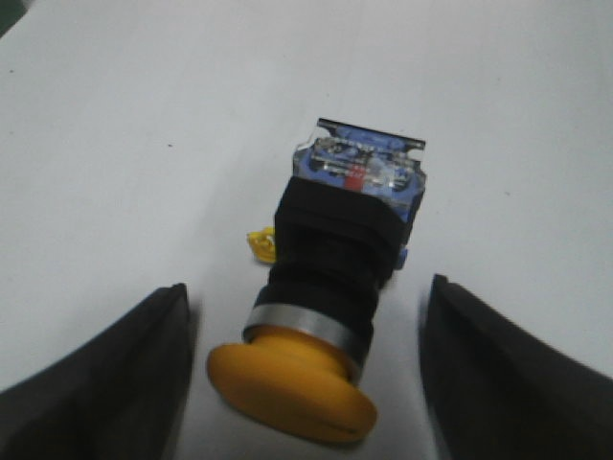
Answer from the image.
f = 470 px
Prompt: Work out how far the point at x=102, y=336 is from the camera's viewpoint.
Response: approx. 88 mm

Prompt: Work out how far the point at x=325, y=135 is from the camera's viewpoint.
Response: approx. 129 mm

Prompt: Work out how far the point at x=140, y=125 is from the camera's viewpoint.
Response: approx. 169 mm

Prompt: Work out how far the point at x=401, y=384 is from the camera's viewpoint.
Response: approx. 94 mm

Prompt: Work out how far the point at x=573, y=180 is from the camera's viewpoint.
Response: approx. 157 mm

